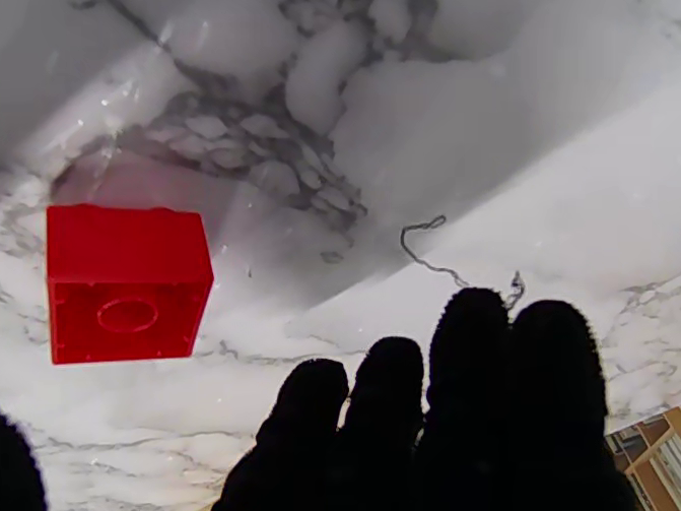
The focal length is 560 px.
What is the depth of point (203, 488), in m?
0.294
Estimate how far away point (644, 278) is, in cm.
23.1
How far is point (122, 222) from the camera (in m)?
0.117
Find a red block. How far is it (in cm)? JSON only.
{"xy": [129, 268], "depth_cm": 10.9}
